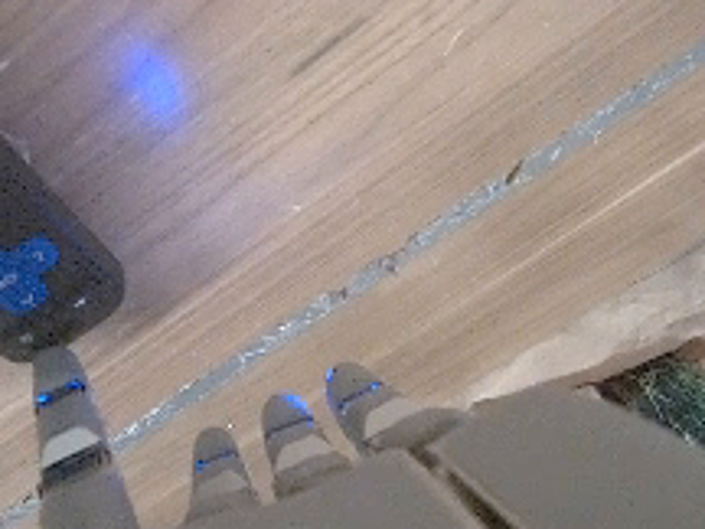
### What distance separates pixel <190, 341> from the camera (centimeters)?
~27 cm

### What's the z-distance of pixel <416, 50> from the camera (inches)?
~9 in

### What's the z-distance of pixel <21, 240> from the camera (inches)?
~6 in

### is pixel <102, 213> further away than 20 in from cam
no

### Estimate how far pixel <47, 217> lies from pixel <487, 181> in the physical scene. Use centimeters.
~20 cm

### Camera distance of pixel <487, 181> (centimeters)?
~31 cm

